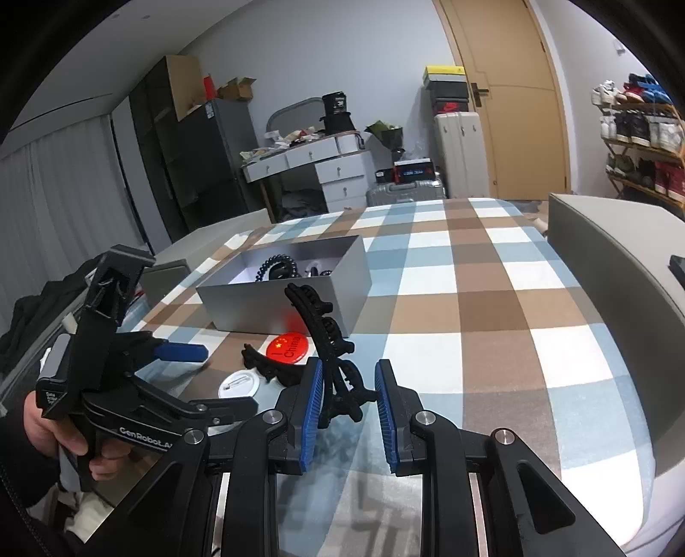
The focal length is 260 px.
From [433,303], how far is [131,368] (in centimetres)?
27.8

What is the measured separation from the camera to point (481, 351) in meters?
0.184

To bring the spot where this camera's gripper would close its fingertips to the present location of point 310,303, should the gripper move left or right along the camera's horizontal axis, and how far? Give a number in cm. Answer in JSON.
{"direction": "left", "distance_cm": 2.4}

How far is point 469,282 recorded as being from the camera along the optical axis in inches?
10.54

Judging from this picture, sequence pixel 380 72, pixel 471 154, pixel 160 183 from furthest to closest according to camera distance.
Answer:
pixel 160 183 → pixel 380 72 → pixel 471 154

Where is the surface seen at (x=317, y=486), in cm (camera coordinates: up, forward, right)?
(-11.1, 12.6, -1.9)

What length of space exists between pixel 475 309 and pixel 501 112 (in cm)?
219.8

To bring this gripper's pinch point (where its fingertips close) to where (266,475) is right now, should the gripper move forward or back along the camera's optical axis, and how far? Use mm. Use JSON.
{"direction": "back", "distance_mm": 76}

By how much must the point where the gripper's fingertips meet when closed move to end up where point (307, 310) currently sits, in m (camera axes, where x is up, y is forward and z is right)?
(0.030, 0.016, -0.025)

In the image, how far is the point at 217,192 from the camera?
6.398ft

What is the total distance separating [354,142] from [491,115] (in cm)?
115.0

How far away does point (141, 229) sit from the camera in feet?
8.013

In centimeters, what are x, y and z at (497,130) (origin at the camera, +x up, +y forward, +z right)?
(133.2, 154.6, 117.6)

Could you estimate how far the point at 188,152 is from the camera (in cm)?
178.0

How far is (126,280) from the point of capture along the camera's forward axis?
10.2cm

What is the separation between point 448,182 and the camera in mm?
1496

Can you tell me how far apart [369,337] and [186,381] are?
0.646ft

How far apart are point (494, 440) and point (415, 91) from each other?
2.273 m

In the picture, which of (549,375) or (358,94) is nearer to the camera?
(549,375)

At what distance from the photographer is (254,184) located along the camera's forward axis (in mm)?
2002

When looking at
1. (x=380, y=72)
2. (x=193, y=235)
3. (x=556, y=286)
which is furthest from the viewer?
(x=380, y=72)

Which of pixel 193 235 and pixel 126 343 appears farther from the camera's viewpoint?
pixel 193 235

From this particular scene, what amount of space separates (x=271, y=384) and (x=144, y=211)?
338.2 cm

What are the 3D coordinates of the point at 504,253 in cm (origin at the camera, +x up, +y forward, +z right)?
(5.9, 30.1, 20.2)

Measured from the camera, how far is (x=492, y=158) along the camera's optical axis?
1698 mm

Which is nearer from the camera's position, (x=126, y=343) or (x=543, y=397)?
(x=543, y=397)

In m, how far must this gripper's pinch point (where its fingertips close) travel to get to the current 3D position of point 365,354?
0.087
